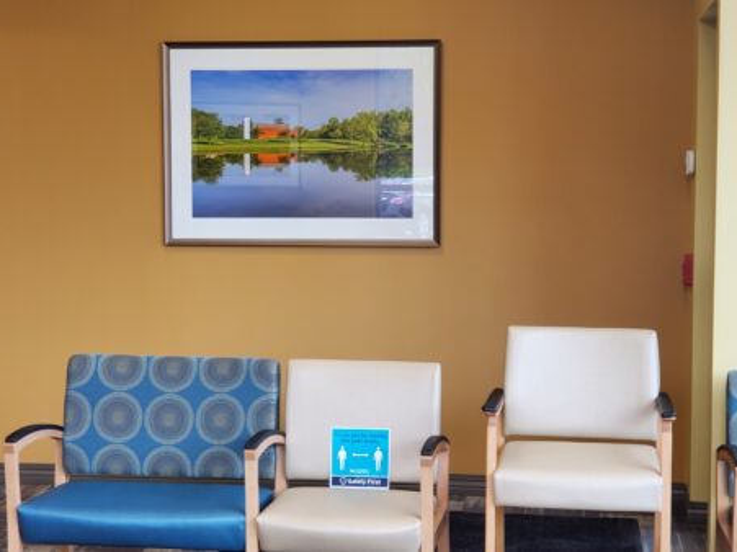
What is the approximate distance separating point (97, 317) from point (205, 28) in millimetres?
1521

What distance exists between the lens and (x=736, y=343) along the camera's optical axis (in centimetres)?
422

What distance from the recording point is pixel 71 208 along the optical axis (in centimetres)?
576

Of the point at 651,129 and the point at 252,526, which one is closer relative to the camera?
the point at 252,526

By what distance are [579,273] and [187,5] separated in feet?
7.51

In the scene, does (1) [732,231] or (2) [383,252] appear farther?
(2) [383,252]

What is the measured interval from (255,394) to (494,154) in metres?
1.93

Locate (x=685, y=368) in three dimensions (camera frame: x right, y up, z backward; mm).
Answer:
(1469, -428, -5311)

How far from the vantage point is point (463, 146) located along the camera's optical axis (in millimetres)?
5471

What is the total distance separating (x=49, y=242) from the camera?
5793 millimetres

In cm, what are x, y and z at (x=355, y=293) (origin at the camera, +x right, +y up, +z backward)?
(-6, -8, -558)

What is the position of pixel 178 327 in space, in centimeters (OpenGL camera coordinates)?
(-93, -25, -571)

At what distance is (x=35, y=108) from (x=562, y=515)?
10.6 ft

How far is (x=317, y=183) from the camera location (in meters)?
5.56

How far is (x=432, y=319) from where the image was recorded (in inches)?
218

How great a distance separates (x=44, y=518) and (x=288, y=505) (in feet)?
2.61

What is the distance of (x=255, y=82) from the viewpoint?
5.58 metres

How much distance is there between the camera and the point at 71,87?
5719 mm

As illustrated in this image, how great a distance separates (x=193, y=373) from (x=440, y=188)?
178 cm

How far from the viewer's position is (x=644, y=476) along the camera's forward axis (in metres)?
3.90

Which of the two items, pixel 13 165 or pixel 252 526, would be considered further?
pixel 13 165
